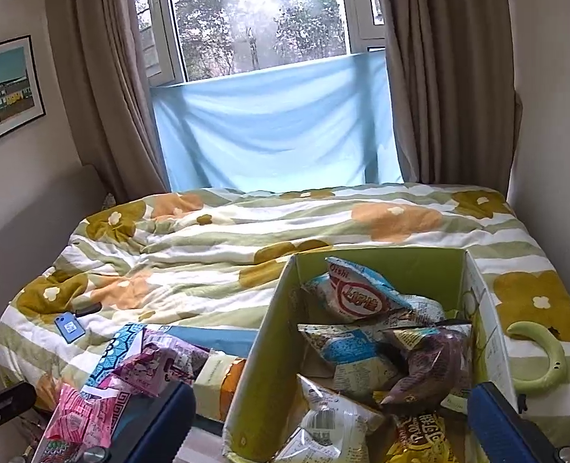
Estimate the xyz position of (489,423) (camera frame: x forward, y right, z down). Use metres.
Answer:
(0.071, 0.061, 0.056)

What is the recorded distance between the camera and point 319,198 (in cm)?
121.4

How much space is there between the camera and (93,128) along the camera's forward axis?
1.456 meters

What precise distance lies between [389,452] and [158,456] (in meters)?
0.255

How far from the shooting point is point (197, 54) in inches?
56.49

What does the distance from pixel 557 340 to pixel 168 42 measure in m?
1.914

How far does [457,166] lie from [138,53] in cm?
162.5

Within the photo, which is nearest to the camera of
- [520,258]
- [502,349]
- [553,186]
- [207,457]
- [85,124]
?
[502,349]

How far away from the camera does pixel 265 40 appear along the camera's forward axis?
4.454ft

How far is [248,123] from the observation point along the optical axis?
4.930 ft

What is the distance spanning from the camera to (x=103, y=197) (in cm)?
159.5

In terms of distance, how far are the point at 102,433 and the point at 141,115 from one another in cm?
148.5

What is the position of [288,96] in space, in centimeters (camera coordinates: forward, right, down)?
(141.7, -0.2, -62.3)

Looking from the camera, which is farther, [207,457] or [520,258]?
[520,258]

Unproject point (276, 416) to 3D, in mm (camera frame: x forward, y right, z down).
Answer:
(298, -13, 188)

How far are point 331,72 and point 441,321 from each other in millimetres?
1292

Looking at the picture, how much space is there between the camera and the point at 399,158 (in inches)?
52.50

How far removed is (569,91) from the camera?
23.75 inches

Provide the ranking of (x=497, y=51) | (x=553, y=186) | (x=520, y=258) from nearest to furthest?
(x=520, y=258) → (x=553, y=186) → (x=497, y=51)

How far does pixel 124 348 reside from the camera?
1.721 ft

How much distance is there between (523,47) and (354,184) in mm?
1018

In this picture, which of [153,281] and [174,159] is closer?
[153,281]

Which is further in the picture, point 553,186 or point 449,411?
point 553,186
